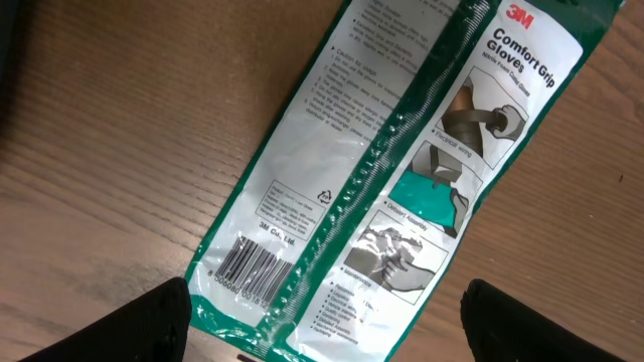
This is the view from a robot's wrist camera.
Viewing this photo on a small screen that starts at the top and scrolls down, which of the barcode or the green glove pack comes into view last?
the barcode
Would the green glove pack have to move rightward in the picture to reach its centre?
no
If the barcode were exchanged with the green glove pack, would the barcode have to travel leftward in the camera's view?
no
